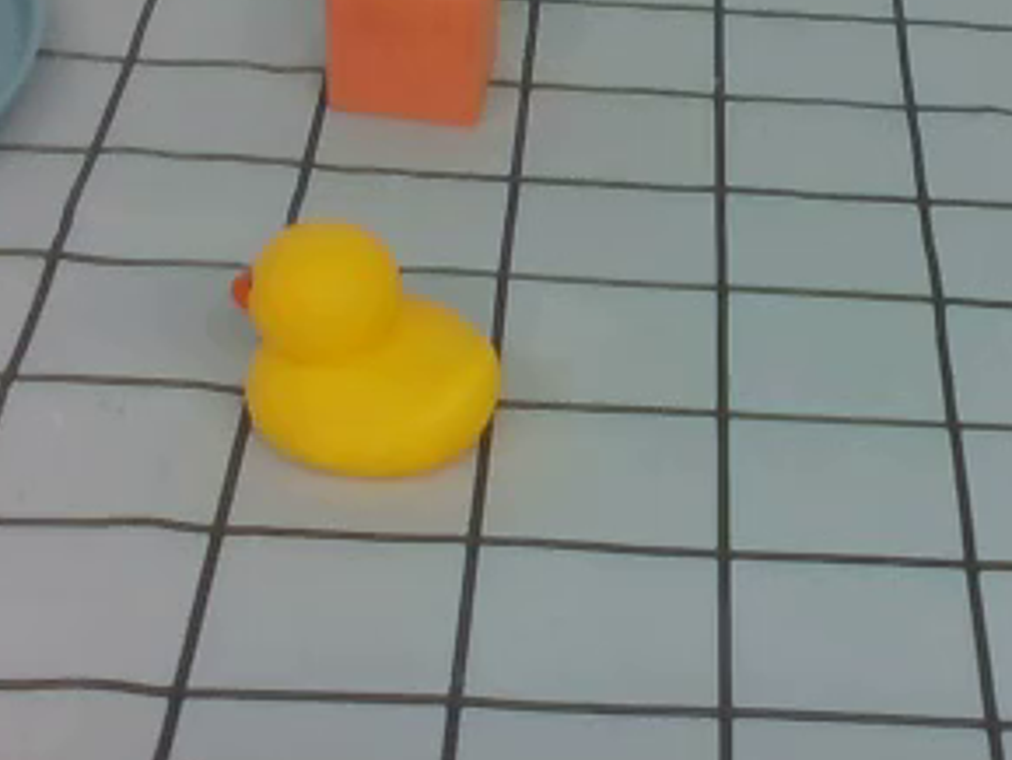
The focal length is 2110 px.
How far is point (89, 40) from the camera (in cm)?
51.4
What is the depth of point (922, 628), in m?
0.396
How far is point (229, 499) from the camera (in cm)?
40.5
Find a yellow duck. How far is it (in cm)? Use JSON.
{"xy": [369, 380], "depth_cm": 40.4}
